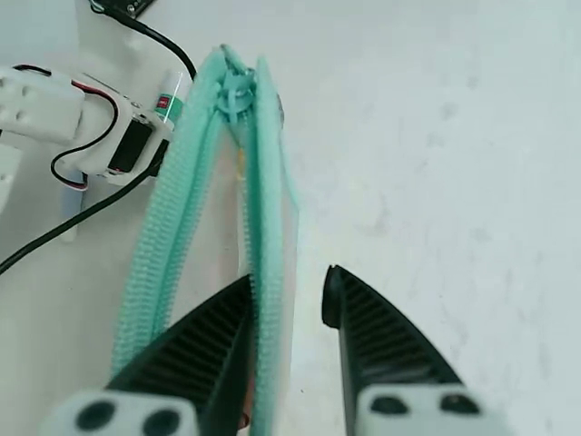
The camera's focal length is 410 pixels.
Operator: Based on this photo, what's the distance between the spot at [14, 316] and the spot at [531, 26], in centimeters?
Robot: about 45.8 cm
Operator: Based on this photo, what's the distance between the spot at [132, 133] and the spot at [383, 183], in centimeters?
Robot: about 17.9 cm
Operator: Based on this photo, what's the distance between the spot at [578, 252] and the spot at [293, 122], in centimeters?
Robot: about 22.8 cm
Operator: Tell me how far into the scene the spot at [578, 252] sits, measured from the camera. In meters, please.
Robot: about 0.295 m
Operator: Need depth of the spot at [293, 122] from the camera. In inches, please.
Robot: about 12.8 in
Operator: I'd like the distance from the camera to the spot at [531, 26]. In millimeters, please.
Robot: about 326 mm
